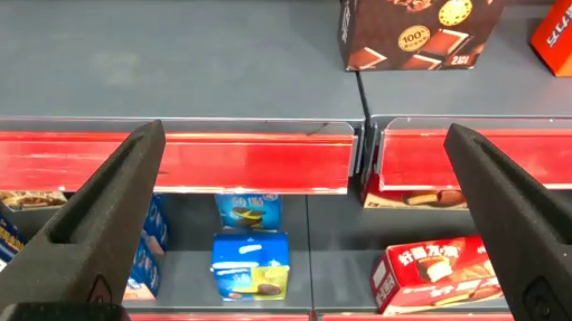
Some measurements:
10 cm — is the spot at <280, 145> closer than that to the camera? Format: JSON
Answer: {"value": false}
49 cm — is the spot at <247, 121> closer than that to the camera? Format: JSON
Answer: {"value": true}
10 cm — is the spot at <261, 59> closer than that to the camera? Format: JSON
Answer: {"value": false}
